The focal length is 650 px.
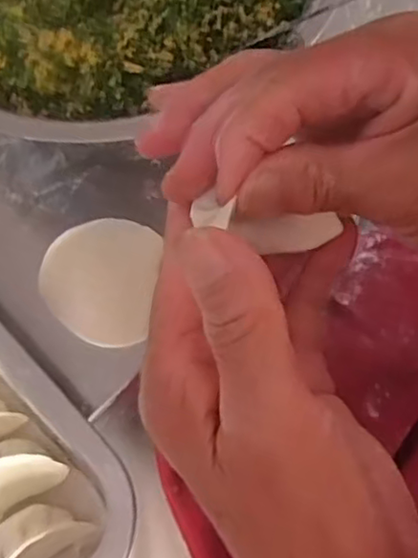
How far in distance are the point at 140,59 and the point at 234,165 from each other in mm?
186

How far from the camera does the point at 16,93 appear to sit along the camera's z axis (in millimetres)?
366

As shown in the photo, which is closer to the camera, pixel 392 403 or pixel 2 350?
pixel 2 350

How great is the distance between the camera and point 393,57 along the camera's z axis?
18.5 centimetres

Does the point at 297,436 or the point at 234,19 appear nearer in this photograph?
the point at 297,436

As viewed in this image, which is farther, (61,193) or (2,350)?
(61,193)

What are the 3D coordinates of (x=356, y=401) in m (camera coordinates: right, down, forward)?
(0.087, 0.072, 0.392)

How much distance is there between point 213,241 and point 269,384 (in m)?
0.039

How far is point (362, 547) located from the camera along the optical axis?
168 millimetres

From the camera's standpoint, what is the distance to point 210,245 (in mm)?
174

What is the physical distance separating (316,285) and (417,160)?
0.221 ft

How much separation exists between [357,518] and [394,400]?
0.228 metres

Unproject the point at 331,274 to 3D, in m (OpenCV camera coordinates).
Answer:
(0.046, -0.002, 0.245)

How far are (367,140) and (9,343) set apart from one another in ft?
0.694

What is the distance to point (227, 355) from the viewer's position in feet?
0.564

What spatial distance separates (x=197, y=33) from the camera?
15.28 inches

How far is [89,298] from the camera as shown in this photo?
383 millimetres

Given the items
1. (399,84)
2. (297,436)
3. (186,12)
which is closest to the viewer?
(297,436)

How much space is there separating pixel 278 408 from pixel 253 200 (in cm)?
6.7

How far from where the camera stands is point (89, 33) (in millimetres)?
368

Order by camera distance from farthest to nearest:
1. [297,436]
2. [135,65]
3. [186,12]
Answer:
[186,12], [135,65], [297,436]

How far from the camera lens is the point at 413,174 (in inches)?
7.73

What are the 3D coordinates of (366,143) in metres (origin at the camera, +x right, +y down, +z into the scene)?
(0.050, -0.043, 0.202)
